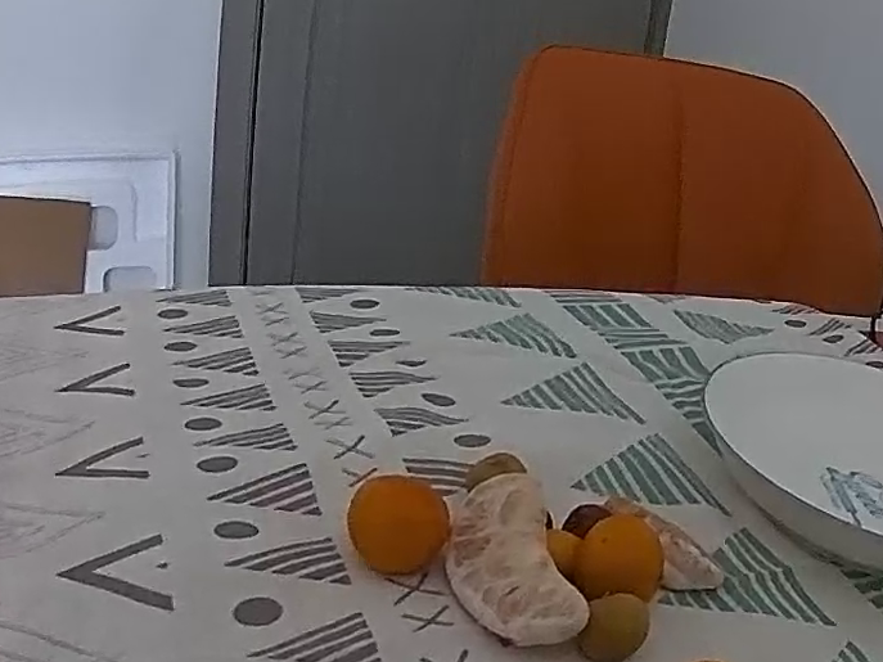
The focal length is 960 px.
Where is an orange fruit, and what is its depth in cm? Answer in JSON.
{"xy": [399, 523], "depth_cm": 37.1}
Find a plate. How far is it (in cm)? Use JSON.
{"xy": [870, 465], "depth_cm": 50.1}
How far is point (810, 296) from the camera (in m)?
0.967
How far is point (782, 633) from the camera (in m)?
0.375
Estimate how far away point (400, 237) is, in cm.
188.4
